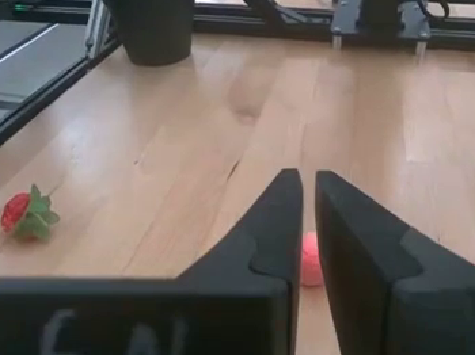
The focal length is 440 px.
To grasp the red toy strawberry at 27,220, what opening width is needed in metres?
0.035 metres
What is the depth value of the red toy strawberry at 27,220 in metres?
0.305 metres
